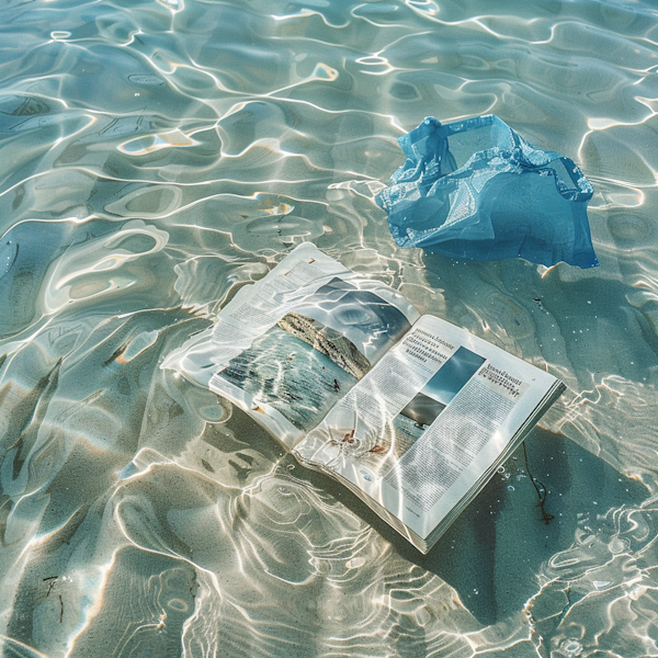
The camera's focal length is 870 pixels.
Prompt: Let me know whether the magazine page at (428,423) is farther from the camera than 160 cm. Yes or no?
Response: no

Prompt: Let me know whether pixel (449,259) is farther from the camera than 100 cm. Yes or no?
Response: yes

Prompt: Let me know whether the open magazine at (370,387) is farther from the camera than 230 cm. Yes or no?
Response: no

